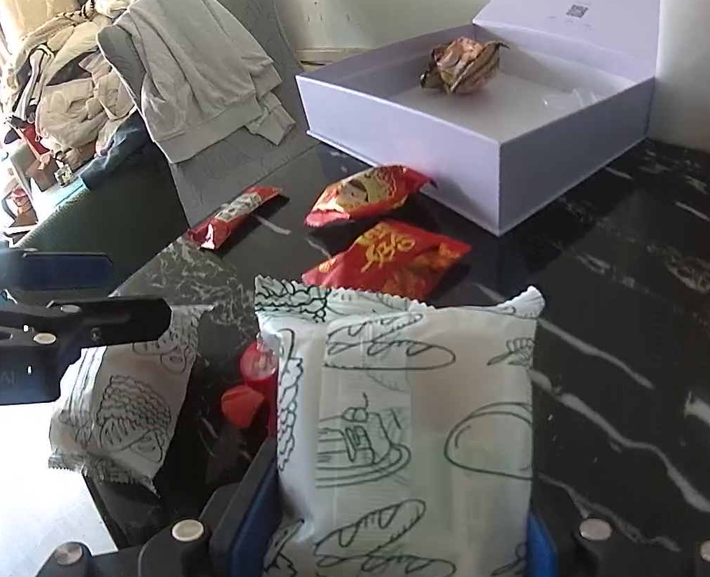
The camera is separated from the spot at column 618, row 156 by 271mm.
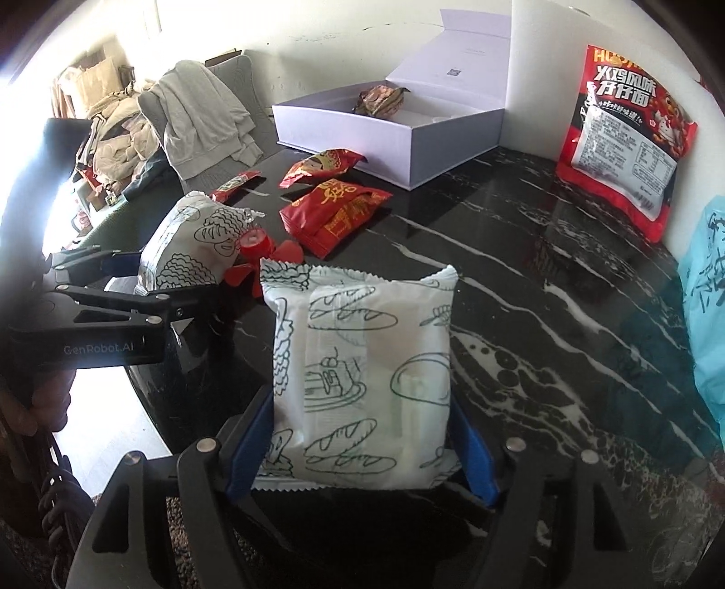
The camera is separated from the spot at column 235, row 192 by 247mm.
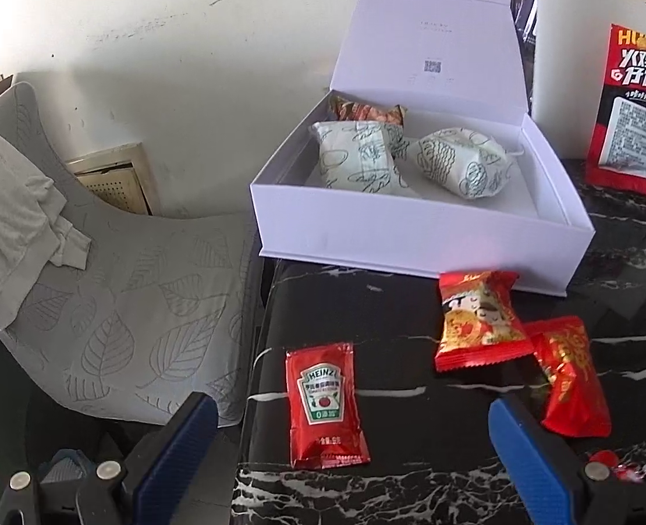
The camera is separated from the spot at column 566, row 115 by 307mm.
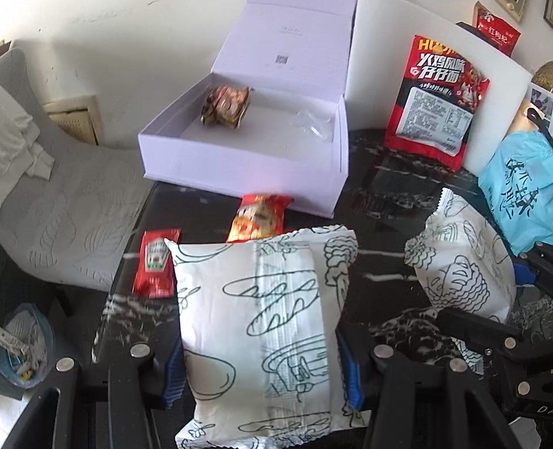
The camera is separated from the spot at column 248, row 301 by 81mm.
